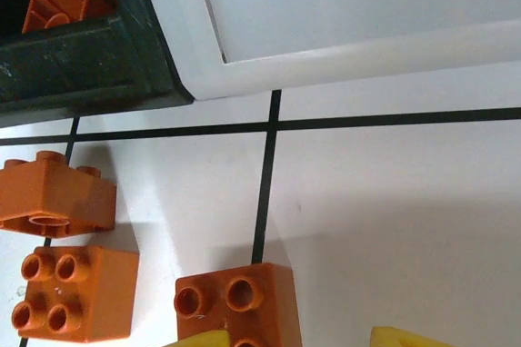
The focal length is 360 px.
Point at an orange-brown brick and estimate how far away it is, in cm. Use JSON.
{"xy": [249, 301], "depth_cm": 9.5}
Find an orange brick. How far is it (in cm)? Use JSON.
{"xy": [51, 199], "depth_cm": 11.9}
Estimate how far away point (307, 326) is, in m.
0.111
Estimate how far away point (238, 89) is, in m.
0.105
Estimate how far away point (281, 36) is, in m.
0.092
